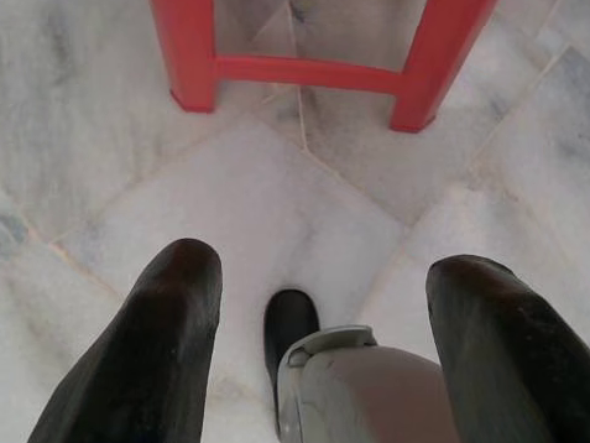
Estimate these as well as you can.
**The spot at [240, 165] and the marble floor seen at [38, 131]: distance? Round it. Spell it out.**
twenty-seven centimetres

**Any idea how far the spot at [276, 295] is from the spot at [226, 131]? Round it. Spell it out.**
twenty-two centimetres

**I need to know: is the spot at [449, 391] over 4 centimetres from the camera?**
yep

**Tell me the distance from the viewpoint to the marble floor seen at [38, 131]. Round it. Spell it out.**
sixty-five centimetres

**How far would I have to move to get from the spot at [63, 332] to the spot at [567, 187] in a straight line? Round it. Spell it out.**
sixty-nine centimetres

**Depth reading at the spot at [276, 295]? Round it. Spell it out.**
sixty-three centimetres

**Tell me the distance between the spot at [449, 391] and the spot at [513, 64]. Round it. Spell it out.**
seventy centimetres

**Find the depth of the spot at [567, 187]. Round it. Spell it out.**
sixty-eight centimetres

